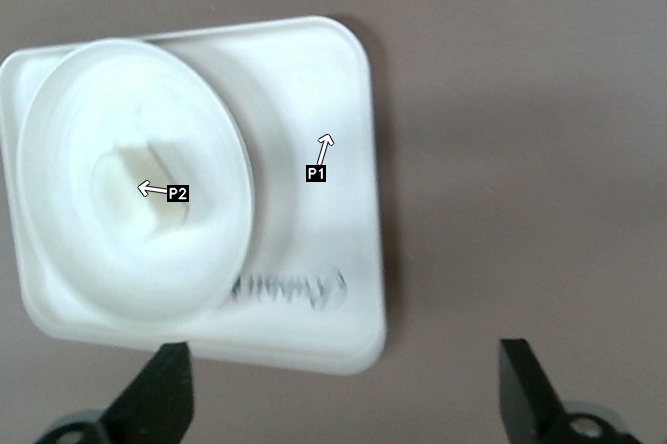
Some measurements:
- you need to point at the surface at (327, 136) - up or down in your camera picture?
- Go up to aim at the surface at (327, 136).
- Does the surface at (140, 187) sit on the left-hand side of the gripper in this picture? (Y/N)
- Y
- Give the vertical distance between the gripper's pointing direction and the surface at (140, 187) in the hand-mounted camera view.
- Should be 1.2 cm up.
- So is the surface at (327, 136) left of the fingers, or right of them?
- Pretty sure it's left.
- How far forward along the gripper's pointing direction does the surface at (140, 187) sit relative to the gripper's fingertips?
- Still 20.3 cm.
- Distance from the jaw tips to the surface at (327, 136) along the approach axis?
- Looks like 18.9 cm.
